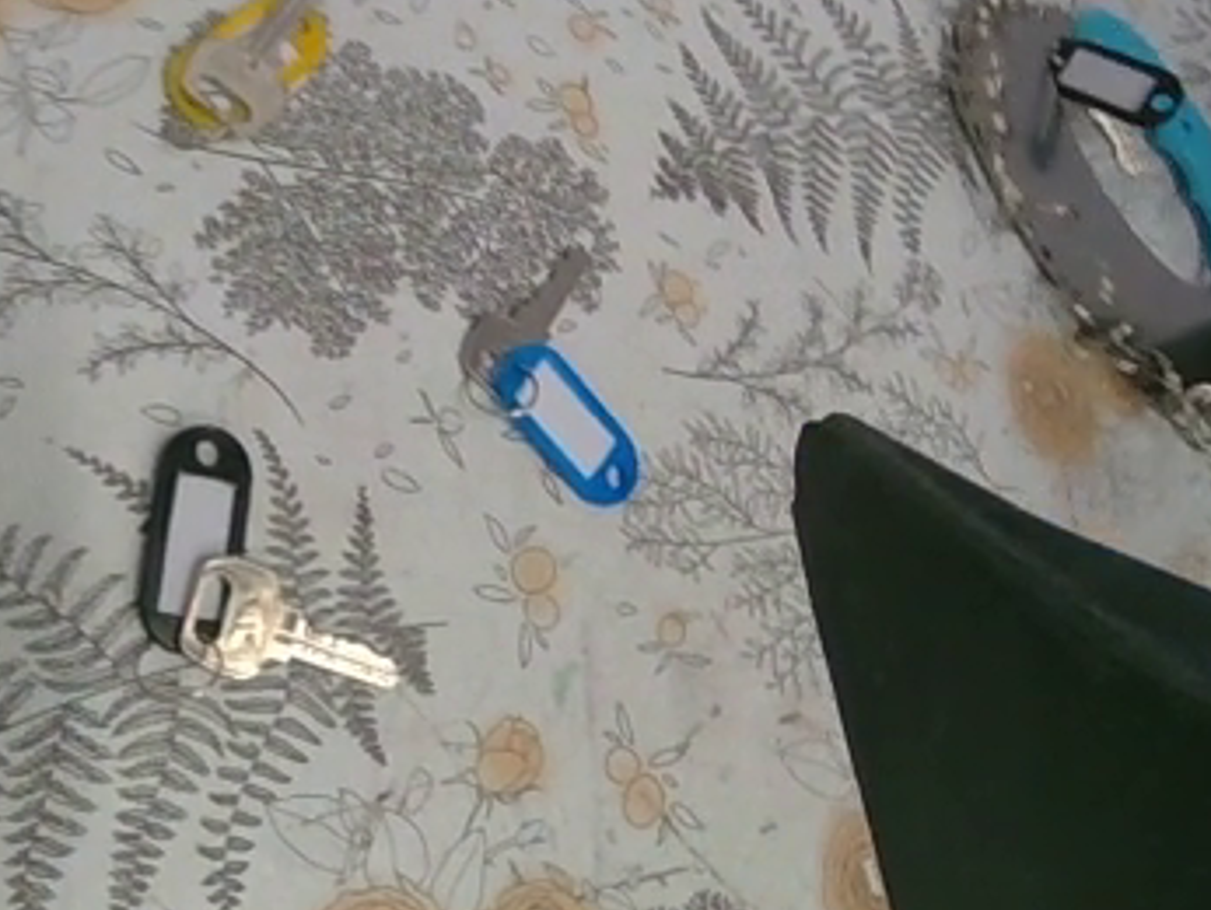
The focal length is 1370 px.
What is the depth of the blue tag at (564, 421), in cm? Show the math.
True span ≈ 4.9 cm
Edges: (506, 354), (627, 494)
Span in pixels = √((627 − 506)² + (494 − 354)²) = 185 px
Distance from the camera = focal length × true span / span in pixels = 1370 × 4.9 / 185 = 36.3 cm
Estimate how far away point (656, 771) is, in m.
0.331
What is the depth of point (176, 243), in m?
0.314
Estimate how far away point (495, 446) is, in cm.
33.8
